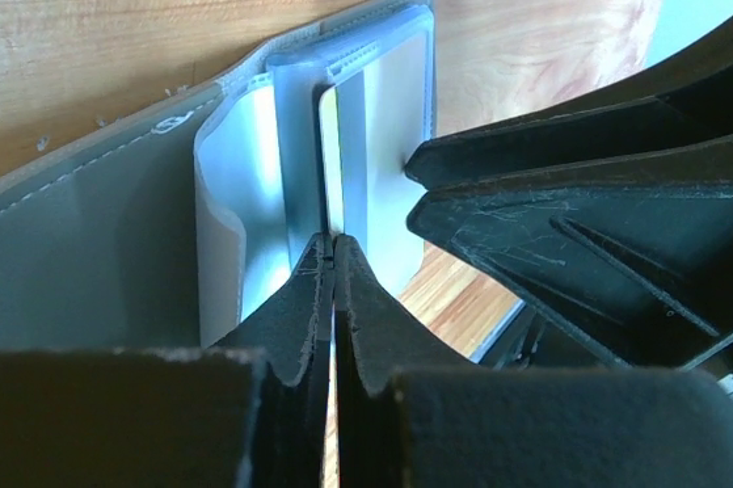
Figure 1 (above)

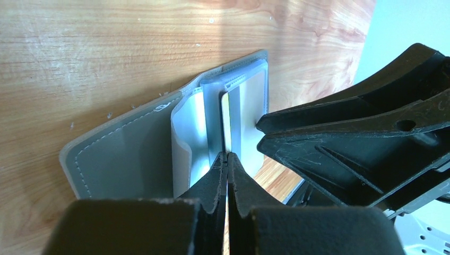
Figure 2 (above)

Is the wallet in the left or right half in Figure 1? left
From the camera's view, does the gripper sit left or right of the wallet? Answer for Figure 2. right
